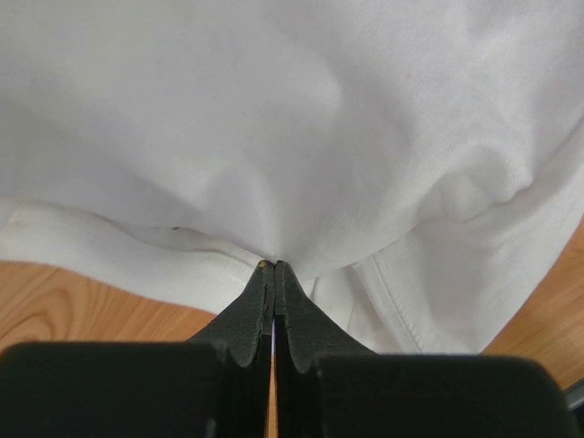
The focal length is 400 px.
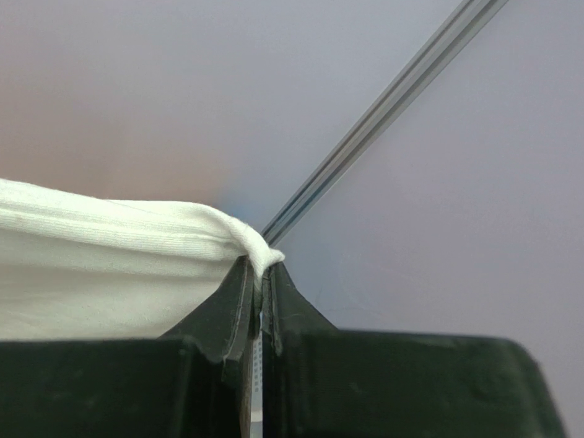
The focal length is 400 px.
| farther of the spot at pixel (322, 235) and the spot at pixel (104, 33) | The spot at pixel (322, 235) |
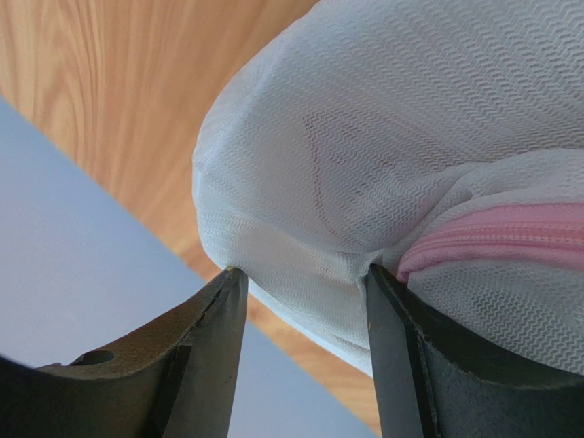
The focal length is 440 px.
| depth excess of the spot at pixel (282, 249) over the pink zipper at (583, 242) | 6.3 centimeters |
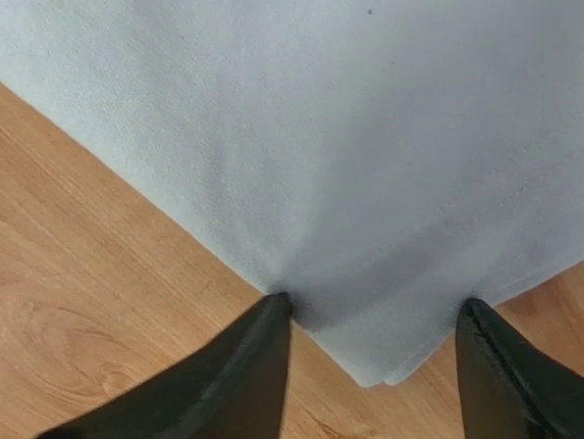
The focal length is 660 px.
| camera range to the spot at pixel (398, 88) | 11.9 centimeters |
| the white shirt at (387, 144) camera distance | 12.5 centimeters |
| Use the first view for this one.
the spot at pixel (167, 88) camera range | 12.8 centimeters |
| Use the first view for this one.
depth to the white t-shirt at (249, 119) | 14.1 centimeters |
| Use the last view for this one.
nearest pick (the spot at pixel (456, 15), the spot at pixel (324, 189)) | The spot at pixel (456, 15) |
